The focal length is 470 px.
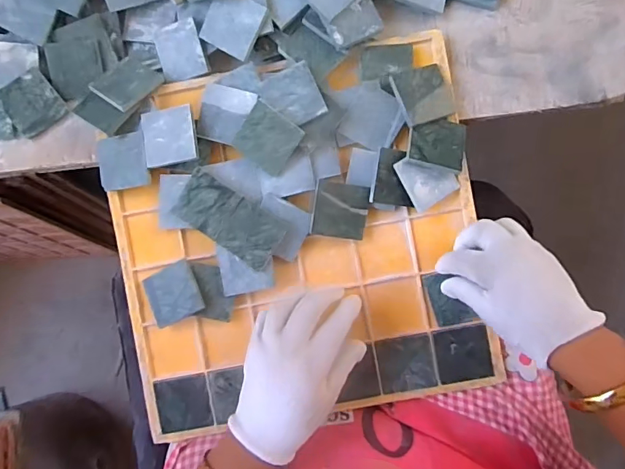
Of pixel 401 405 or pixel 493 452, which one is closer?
pixel 493 452

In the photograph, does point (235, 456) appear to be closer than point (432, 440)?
Yes

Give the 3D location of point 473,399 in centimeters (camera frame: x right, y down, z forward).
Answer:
(14.6, 14.9, 42.0)

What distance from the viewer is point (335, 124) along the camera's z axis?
41.3cm

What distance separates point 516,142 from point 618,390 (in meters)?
0.63

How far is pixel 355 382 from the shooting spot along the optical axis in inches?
16.70

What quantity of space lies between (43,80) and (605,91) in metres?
0.52

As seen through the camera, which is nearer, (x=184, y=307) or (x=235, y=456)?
(x=235, y=456)

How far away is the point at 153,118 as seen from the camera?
42.8 centimetres

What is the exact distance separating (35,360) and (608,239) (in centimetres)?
113.5

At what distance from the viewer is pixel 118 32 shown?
1.484 feet

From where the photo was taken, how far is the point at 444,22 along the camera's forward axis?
44.0cm

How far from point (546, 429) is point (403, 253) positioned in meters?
0.20

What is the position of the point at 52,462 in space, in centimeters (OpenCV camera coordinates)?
(-36.8, 32.3, 65.9)

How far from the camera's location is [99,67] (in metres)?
0.45

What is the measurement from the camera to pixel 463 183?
42.2 cm

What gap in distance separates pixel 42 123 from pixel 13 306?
24.57 inches

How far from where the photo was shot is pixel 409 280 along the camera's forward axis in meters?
0.43

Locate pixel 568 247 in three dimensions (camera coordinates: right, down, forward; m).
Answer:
(0.500, 0.026, 0.907)

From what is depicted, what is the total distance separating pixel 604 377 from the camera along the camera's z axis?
12.89 inches

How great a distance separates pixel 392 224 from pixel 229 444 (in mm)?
233
